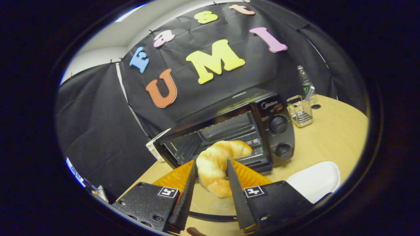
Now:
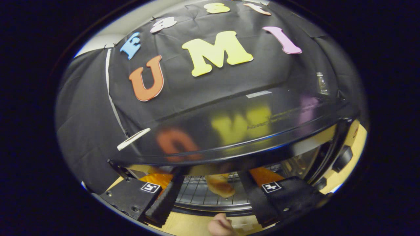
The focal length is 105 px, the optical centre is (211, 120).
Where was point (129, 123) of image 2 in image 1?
[150, 127]
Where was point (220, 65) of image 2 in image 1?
[219, 72]
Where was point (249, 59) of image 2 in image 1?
[242, 64]
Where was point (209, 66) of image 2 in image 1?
[211, 74]
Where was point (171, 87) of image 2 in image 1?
[183, 94]
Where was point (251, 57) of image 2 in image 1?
[243, 62]
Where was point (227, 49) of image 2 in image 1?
[223, 58]
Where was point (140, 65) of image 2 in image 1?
[153, 77]
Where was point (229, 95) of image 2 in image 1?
[230, 96]
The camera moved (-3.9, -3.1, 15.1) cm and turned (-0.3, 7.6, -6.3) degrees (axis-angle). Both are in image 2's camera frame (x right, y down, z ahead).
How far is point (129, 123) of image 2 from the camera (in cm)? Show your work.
Match in image 1: (150, 127)
Lens distortion: too large to triangulate
Estimated depth ≈ 68.2 cm
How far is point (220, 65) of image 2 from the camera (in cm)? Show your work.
Match in image 1: (219, 72)
Lens distortion: too large to triangulate
Estimated depth ≈ 49.5 cm
